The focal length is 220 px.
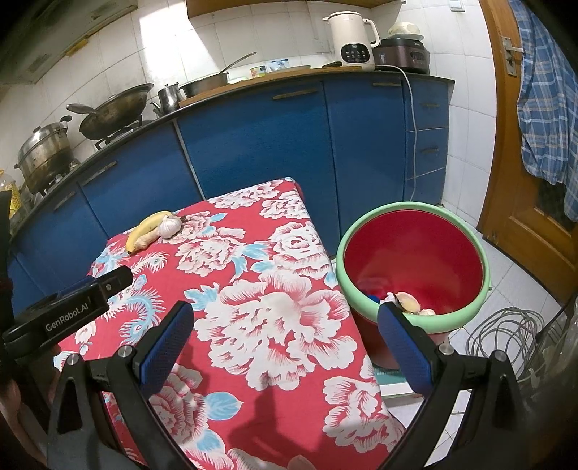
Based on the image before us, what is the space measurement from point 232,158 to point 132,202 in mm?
355

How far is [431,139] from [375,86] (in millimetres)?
458

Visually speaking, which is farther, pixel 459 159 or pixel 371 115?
pixel 459 159

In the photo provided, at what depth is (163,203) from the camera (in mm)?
620

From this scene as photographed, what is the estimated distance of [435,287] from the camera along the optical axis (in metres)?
0.391

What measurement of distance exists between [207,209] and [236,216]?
10.4cm

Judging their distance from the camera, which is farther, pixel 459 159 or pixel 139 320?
pixel 459 159

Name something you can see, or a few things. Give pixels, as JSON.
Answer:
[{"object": "kettle", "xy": [352, 36]}, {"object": "wooden door", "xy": [520, 181]}]

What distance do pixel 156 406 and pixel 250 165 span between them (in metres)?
0.652

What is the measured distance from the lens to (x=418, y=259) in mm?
402

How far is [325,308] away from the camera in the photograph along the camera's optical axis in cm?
23.0

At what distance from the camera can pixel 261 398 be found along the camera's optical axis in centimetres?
16.5

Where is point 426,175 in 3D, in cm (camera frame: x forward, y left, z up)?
(96.3, -72.4, 33.2)

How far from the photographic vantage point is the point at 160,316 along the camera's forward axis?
0.261 meters

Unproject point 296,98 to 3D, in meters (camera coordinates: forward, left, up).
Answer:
(0.586, -0.029, 0.435)

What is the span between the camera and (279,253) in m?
0.316

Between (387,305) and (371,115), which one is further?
(371,115)

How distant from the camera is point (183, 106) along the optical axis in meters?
0.472
